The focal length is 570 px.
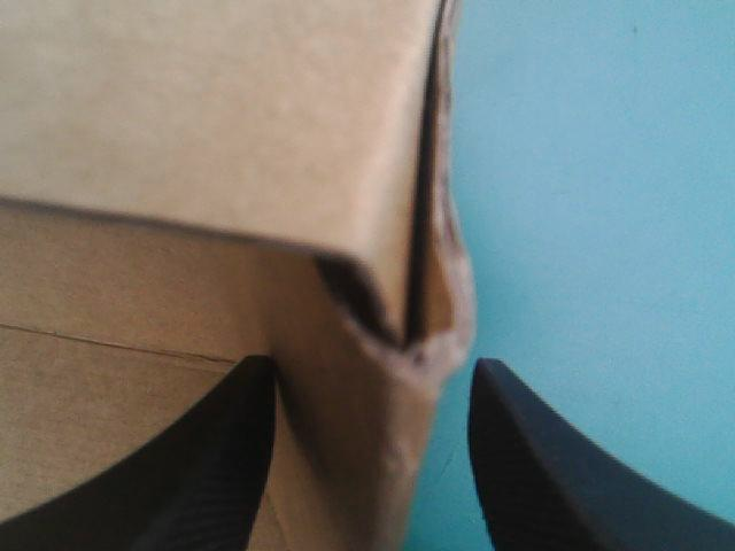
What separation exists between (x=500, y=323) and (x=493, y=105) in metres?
0.088

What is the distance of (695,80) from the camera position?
8.58 inches

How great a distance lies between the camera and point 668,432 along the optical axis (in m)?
0.229

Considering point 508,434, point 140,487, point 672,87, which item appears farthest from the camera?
point 672,87

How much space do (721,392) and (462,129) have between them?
14.6cm

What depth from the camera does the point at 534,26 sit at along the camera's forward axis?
0.730 ft

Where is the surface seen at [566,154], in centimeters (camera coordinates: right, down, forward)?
(7.9, -3.7, 22.5)

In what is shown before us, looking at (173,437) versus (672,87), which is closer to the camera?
(173,437)

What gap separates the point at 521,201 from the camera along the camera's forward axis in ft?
0.748

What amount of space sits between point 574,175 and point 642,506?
174 millimetres

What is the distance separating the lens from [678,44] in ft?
0.713

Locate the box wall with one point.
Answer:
[207, 125]

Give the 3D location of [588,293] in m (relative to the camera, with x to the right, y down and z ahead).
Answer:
(0.089, 0.018, 0.228)

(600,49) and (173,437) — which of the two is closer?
(173,437)

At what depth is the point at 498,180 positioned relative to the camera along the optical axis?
228 millimetres

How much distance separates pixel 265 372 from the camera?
0.365ft

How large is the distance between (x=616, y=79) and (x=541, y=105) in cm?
2.9

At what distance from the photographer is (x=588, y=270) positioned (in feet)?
0.745
